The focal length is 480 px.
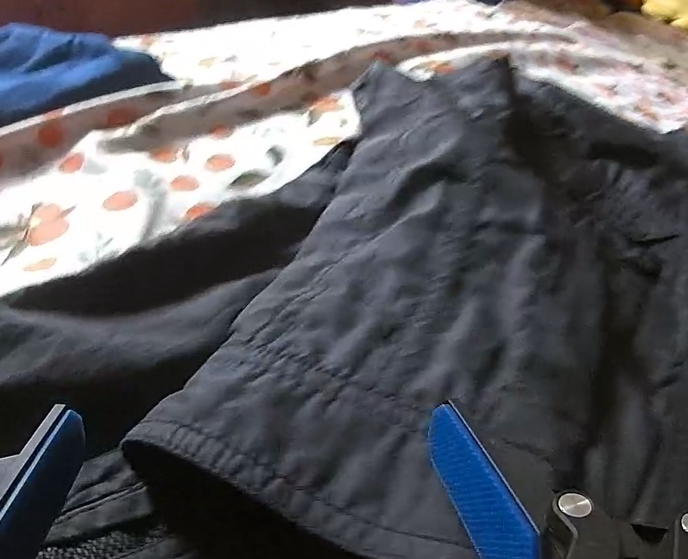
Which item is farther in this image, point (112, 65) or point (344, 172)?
point (112, 65)

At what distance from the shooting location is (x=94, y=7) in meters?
0.836

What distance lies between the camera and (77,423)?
93 mm

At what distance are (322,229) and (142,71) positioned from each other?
0.832 ft

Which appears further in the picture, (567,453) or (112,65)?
(112,65)

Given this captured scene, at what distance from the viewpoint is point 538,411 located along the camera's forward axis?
0.475 feet

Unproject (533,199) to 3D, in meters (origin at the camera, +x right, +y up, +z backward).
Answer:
(0.090, 0.037, -0.212)

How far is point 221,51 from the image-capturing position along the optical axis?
0.505 meters

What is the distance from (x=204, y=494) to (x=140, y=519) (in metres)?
0.021

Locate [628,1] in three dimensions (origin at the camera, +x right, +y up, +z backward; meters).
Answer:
(0.987, 0.887, -1.186)

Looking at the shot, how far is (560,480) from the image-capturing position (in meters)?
0.129

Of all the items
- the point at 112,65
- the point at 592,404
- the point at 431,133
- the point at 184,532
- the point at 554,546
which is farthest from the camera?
the point at 112,65

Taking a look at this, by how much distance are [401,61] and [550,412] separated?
434 mm

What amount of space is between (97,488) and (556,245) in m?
0.202

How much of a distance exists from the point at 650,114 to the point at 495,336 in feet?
1.815

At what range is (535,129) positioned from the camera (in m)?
0.342

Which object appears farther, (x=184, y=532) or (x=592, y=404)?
(x=592, y=404)

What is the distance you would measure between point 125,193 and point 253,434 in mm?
185

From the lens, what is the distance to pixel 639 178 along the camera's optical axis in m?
0.334

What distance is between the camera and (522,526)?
71 millimetres

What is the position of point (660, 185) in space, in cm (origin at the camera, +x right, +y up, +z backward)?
(26.6, 7.5, -33.1)

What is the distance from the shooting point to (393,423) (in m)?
0.136

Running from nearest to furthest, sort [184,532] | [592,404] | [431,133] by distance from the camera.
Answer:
[184,532], [592,404], [431,133]
